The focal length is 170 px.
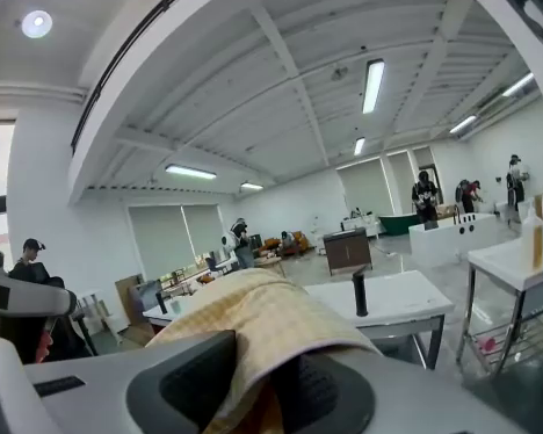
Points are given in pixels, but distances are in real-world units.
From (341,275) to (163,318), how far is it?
284.7cm

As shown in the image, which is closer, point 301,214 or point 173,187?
point 173,187

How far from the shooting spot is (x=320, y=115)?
2.971 meters

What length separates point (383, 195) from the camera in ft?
14.972

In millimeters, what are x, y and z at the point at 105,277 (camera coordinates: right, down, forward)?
(-3036, 1019, 2250)

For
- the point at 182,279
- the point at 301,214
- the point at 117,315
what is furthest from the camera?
the point at 301,214

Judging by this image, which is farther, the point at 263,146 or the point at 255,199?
the point at 255,199

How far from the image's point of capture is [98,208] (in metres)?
2.469

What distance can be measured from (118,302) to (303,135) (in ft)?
16.203

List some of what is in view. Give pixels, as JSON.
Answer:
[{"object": "clothing", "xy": [260, 317]}]

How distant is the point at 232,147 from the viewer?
3293 mm

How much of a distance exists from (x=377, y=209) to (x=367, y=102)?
3.172 meters

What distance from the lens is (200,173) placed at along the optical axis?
9.972ft

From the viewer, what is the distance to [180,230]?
4267 millimetres

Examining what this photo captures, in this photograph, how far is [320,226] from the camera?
196.33 inches

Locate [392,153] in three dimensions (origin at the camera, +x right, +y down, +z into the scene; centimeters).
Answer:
(341.2, -185.2, 447.8)

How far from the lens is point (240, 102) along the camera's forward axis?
215.2 cm

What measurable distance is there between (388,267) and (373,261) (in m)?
0.473
